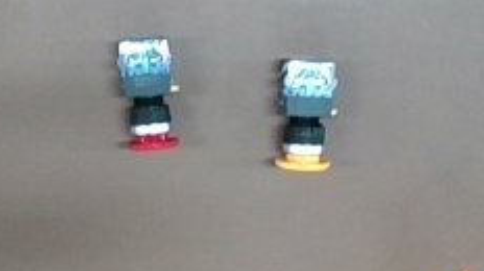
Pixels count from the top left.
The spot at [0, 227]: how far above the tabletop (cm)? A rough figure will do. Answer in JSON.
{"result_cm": 0}
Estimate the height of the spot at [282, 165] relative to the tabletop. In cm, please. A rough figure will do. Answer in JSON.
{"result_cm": 2}
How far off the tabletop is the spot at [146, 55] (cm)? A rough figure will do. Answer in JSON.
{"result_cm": 2}
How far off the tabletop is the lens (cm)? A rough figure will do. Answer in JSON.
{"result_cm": 57}
